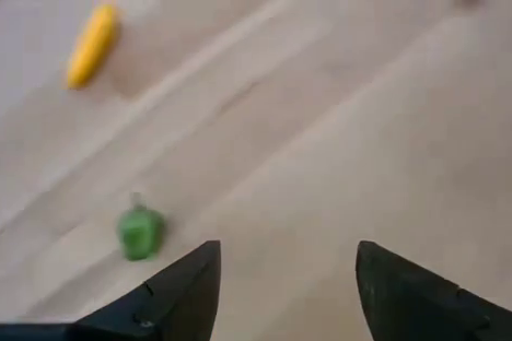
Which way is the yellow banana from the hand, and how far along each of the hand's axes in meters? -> Seen from the gripper's frame, the fingertips reach the yellow banana by moving 0.115 metres left, 0.081 metres up and 0.165 metres forward.
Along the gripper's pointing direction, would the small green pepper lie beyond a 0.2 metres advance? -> No.
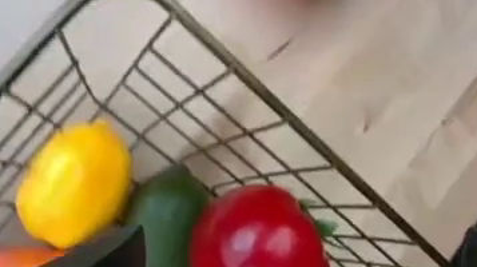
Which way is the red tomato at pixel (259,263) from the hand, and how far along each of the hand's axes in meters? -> Seen from the gripper's frame, the fingertips reach the red tomato at pixel (259,263) by moving 0.006 metres left, 0.045 metres down and 0.063 metres forward.
